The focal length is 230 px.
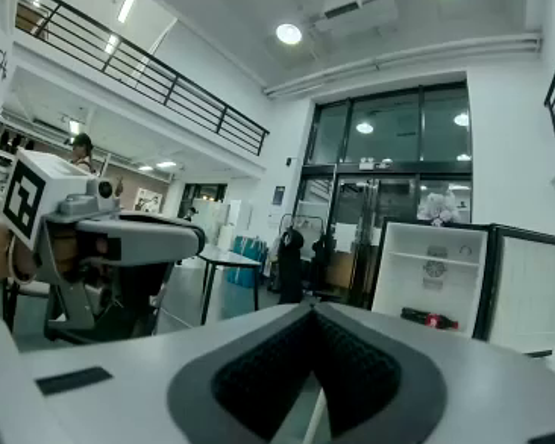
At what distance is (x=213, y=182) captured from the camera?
21.851 feet

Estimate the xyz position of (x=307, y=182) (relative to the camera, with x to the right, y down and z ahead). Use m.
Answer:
(0.663, -0.894, 5.108)

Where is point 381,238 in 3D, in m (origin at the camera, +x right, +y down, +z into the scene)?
(0.417, 0.075, 0.868)

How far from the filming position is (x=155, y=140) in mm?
4391

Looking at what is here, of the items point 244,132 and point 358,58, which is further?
point 244,132

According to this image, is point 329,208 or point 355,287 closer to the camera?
point 355,287

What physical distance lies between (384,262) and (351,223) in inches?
140.99

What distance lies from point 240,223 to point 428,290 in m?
4.88

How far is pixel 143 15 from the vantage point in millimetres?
3310

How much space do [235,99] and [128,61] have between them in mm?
2465

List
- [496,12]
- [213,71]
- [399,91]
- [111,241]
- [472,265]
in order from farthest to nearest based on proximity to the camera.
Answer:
1. [213,71]
2. [399,91]
3. [496,12]
4. [472,265]
5. [111,241]

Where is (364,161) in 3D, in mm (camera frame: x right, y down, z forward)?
(1702, -1183, 4157)

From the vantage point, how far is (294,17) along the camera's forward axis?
3649mm

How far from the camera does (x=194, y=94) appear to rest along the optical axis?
416.3 cm

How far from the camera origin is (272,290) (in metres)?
4.09

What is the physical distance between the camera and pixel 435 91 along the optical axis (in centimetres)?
339.5

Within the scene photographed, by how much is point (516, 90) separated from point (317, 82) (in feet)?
13.52

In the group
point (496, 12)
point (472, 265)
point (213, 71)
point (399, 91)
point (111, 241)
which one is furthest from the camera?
point (213, 71)

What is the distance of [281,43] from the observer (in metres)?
4.42

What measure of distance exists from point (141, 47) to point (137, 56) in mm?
346

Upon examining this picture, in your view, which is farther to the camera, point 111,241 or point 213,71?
point 213,71

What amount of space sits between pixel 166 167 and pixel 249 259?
4948 millimetres

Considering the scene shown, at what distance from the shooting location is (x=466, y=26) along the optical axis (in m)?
2.36
